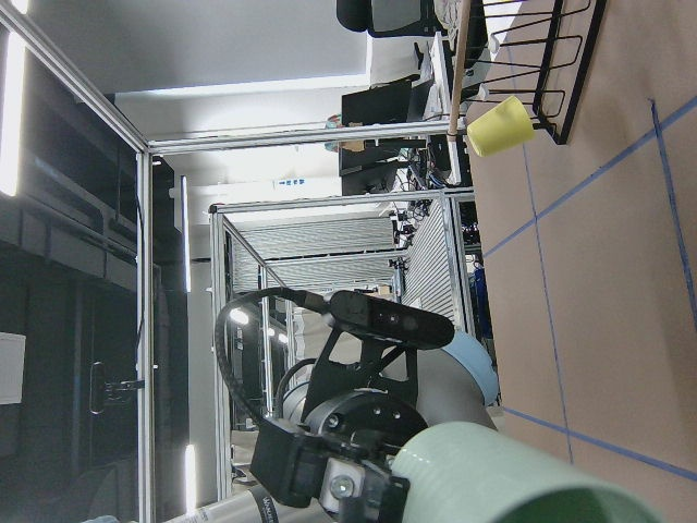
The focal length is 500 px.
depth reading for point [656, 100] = 23.1in
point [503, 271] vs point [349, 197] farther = point [349, 197]
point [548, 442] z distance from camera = 39.9in
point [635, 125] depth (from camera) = 24.9in
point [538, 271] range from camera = 39.1in
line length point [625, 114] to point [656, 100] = 2.5in
